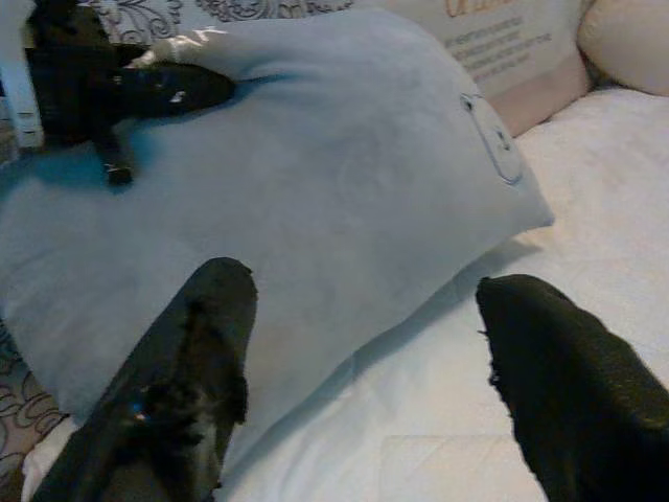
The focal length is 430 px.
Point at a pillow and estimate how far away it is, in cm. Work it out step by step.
Location: (344, 199)
Endpoints: (33, 370), (454, 61)
Apparent size = √((454 − 33)² + (370 − 61)²) = 522 px
True size ≈ 36.0 cm
Distance from the camera = focal length × true size ÷ apparent size = 430 × 36.0 ÷ 522 = 29.7 cm
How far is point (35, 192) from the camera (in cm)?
22.4
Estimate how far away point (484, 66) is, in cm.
63.0
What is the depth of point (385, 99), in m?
0.301
